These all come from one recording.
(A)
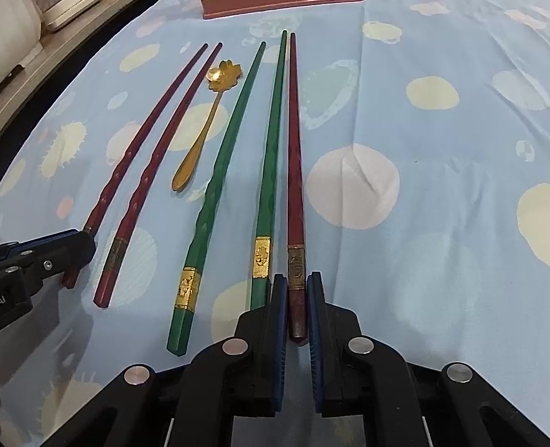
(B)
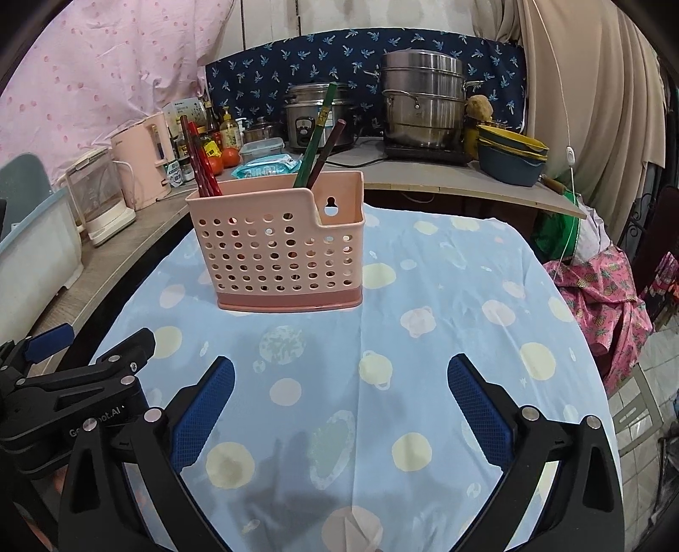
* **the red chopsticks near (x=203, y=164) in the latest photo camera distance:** 25.1 centimeters
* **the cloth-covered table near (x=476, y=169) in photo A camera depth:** 13.5 centimeters
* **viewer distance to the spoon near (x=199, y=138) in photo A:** 19.3 centimeters
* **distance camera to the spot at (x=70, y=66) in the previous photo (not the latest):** 36.2 centimeters
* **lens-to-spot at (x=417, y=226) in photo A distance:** 13.1 centimeters
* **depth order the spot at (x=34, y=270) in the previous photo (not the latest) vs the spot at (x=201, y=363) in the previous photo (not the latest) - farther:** The spot at (x=34, y=270) in the previous photo (not the latest)
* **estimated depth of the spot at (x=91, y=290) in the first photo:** 15.6 centimeters
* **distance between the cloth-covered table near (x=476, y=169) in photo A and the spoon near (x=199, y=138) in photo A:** 16.3 centimeters
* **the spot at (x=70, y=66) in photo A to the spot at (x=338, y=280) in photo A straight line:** 48.1 centimeters
